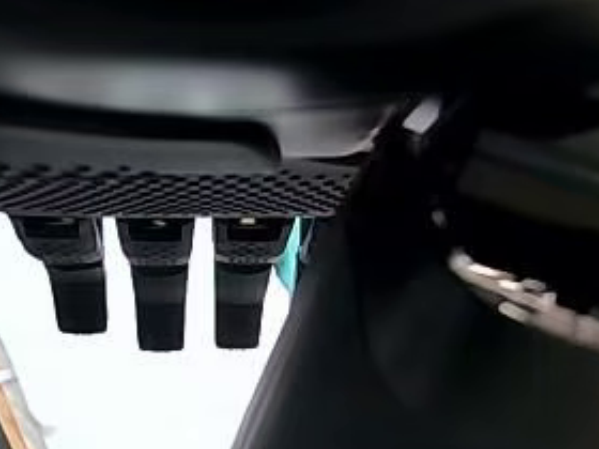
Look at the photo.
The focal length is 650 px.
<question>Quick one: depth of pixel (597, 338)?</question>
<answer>approx. 2.3 in</answer>
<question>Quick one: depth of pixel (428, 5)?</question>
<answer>approx. 2.2 in</answer>
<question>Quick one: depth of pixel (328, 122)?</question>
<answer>approx. 2.7 in</answer>
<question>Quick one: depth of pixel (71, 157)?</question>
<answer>approx. 2.8 in</answer>
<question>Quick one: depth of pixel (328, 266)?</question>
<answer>approx. 2.5 in</answer>
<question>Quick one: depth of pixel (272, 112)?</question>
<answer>approx. 2.5 in</answer>
